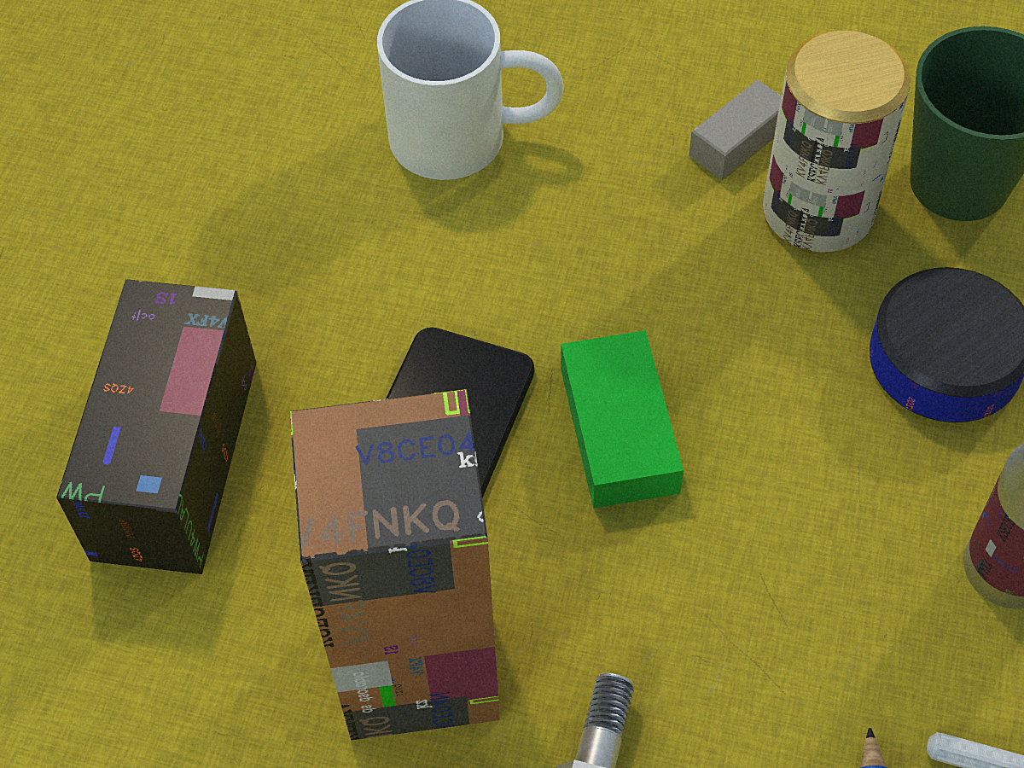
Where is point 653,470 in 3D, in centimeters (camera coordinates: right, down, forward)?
(7.4, 4.5, 86.9)

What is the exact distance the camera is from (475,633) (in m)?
0.731

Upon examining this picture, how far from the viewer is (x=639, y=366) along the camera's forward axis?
903mm

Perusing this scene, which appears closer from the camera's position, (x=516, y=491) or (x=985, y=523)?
(x=985, y=523)

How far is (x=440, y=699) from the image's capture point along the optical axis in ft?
2.591

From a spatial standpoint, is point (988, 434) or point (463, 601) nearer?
point (463, 601)

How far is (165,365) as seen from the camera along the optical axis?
0.853 metres

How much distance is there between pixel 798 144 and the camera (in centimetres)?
90.4

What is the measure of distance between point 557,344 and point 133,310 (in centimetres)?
23.6

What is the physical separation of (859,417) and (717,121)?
206 mm

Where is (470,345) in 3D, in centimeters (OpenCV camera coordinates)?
(-2.3, -2.2, 93.3)

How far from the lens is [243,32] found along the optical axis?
1.077m

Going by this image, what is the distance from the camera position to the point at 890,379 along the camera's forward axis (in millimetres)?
906

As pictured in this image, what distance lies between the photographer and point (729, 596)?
857 mm

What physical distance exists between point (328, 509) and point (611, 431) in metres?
0.254

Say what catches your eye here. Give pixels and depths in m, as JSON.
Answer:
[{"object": "block", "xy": [620, 419], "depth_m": 0.886}]

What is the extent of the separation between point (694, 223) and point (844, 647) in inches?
10.93

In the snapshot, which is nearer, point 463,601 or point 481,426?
point 463,601
